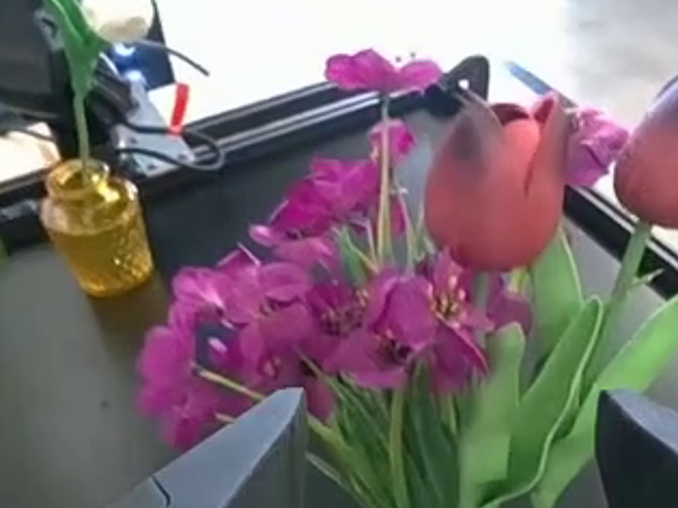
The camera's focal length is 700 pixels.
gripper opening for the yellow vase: 6.8 cm
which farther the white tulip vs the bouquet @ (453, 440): the white tulip
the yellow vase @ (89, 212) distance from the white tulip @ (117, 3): 21.3 cm
